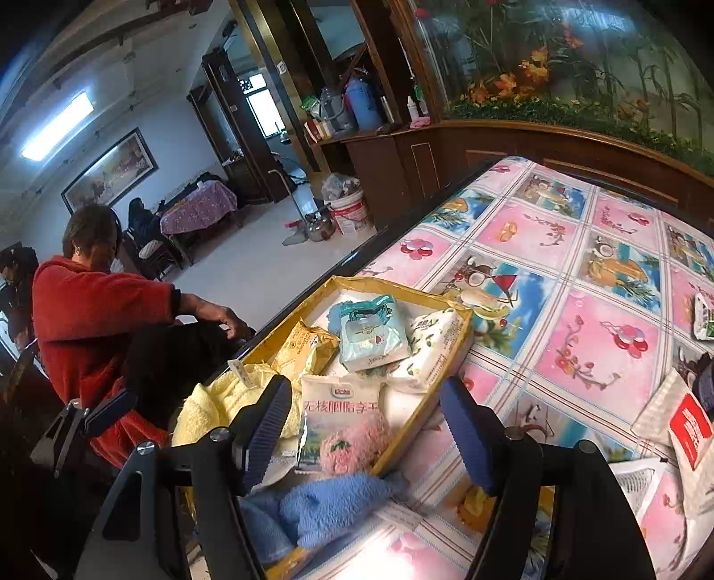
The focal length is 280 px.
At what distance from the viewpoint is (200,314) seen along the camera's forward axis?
1.610 ft

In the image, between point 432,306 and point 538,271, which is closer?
point 432,306

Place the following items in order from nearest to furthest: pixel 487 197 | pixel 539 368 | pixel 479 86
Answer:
pixel 539 368
pixel 487 197
pixel 479 86

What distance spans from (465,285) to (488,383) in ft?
0.427

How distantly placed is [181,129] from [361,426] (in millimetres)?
5484

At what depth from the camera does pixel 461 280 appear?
31.8 cm

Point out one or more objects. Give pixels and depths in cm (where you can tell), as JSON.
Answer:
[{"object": "white Dole bag", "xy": [342, 415], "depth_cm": 20.9}, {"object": "red-and-white packet", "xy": [687, 428]}, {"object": "red sleeve", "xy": [89, 312]}]

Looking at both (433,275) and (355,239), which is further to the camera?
(355,239)

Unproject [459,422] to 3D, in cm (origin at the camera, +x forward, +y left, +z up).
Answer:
(9.2, -3.6, -4.3)

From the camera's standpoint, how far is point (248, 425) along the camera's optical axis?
80mm

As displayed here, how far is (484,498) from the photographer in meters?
0.154

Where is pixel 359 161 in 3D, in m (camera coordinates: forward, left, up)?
(1.578, 0.032, 0.928)

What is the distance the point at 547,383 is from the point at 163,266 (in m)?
4.233

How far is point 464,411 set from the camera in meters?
0.089

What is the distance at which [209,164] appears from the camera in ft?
12.678

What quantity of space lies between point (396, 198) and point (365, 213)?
38.9 cm

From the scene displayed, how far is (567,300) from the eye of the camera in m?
0.244

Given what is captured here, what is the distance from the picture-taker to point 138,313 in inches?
14.99
